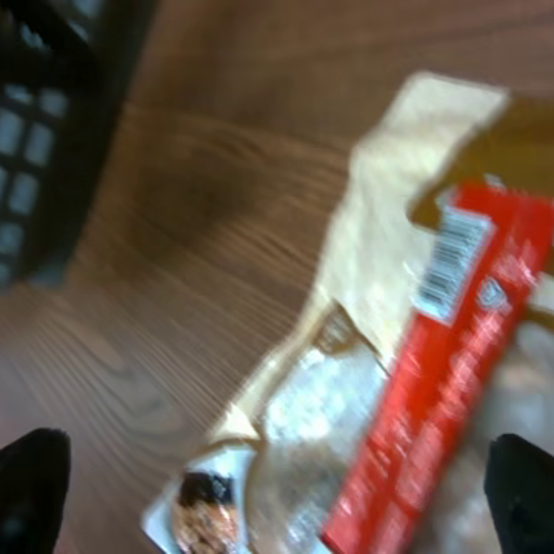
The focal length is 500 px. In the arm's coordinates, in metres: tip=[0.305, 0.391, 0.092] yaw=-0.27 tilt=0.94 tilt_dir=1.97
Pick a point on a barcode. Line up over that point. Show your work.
Barcode: pixel (467, 228)
Going straight down, the gripper lands at: (424, 443)
Gap right in the picture ≈ 0.017 m
Gap up in the picture ≈ 0.062 m
Picture right, in the arm's axes = (cos(yaw), sin(yaw)) = (cos(-0.27), sin(-0.27)) = (0.964, -0.267)
Picture up, in the arm's axes = (-sin(yaw), cos(yaw)) = (0.267, 0.964)
Move = gap right · picture right + gap up · picture up = 0.017 · (0.964, -0.267) + 0.062 · (0.267, 0.964) = (0.033, 0.055) m
Target = tip + move = (0.305, 0.391) + (0.033, 0.055) = (0.338, 0.446) m
Distance to move = √(0.033² + 0.055²) = 0.064 m
Lined up before moving (within 0.02 m)? 0.064 ≥ 0.02, so no
